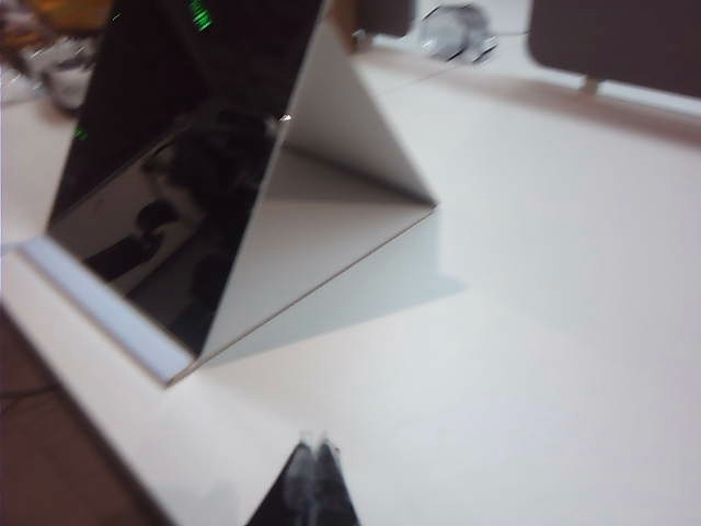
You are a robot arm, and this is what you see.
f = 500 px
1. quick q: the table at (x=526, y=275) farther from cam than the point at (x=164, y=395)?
yes
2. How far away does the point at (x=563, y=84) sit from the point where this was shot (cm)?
Its depth is about 69.3 centimetres.
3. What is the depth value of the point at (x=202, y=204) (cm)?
I'd estimate 30.9 centimetres.
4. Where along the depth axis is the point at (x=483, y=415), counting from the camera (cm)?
Its depth is about 24.9 centimetres.
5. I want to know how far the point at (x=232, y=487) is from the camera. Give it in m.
Around 0.219 metres.
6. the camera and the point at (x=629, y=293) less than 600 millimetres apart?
yes
